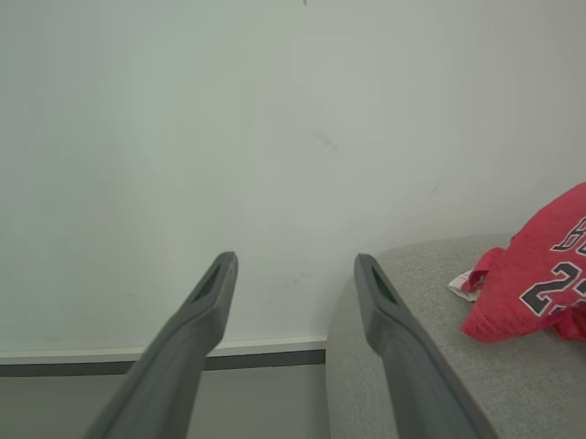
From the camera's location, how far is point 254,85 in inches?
15.31

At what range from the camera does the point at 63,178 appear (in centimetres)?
43.3

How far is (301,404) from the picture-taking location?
19.91 inches

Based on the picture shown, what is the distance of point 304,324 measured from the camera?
54.9 cm

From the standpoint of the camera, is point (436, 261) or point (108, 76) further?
point (108, 76)

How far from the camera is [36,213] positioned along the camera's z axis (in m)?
0.453

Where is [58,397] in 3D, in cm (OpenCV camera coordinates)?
(-45.7, 34.7, 53.8)

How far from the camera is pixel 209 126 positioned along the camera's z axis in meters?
0.408

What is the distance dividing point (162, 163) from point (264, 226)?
170 millimetres

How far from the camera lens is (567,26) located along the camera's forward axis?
35.7 centimetres

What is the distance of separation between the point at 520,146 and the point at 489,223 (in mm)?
122

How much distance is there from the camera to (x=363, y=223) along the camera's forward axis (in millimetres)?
467

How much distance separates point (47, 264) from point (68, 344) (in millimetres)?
188

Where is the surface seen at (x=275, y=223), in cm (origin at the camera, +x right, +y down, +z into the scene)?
(-2.8, 0.7, 46.5)

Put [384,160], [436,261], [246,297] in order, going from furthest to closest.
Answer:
[246,297], [384,160], [436,261]

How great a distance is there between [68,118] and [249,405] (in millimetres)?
533

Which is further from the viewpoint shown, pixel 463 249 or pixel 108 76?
pixel 108 76

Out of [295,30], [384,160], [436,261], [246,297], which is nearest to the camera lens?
[436,261]

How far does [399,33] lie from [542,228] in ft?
0.980

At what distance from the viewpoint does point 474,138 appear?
41.4 centimetres

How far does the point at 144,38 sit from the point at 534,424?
0.501 m

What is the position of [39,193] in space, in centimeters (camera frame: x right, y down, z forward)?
(-37.9, -3.9, 44.1)

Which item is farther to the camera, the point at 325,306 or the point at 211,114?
the point at 325,306
